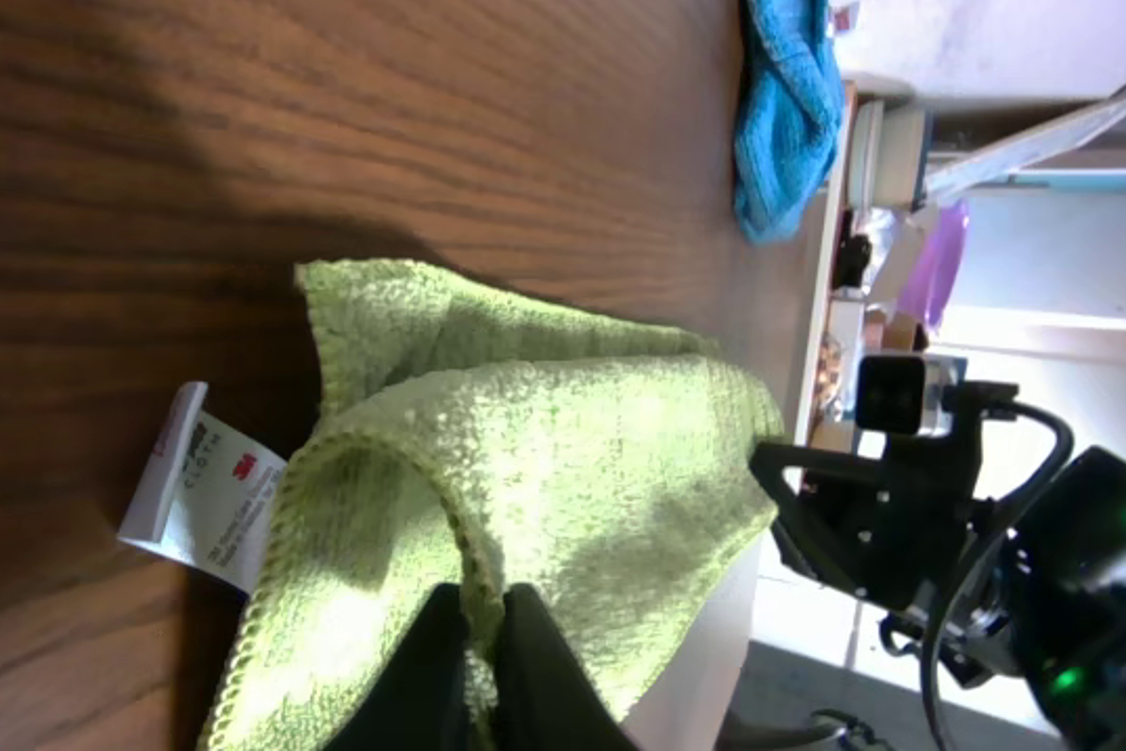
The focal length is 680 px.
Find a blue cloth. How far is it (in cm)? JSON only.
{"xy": [791, 110], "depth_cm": 38.2}
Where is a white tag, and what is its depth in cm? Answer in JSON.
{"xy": [200, 512], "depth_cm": 10.3}
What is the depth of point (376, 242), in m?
0.135
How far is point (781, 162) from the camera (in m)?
0.397
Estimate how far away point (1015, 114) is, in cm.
116.5
